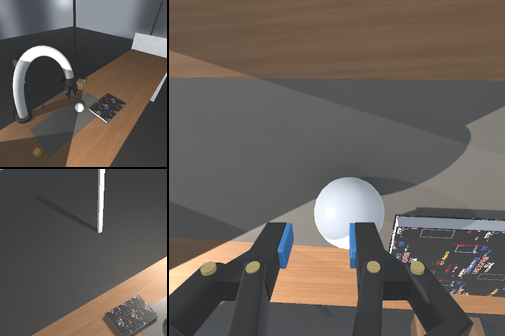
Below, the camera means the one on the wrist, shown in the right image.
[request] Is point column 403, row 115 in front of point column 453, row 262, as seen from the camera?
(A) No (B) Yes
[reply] (B)
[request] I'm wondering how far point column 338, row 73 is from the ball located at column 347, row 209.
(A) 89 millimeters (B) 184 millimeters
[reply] (A)
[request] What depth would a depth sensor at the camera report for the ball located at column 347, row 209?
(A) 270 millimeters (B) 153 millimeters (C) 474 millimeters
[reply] (B)
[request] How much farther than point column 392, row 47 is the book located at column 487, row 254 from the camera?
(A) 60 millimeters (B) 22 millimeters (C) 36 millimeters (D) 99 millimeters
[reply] (D)
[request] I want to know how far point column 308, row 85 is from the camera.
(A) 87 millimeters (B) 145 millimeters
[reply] (B)
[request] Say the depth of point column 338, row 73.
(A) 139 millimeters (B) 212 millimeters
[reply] (A)
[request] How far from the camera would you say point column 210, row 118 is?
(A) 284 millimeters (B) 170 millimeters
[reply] (B)
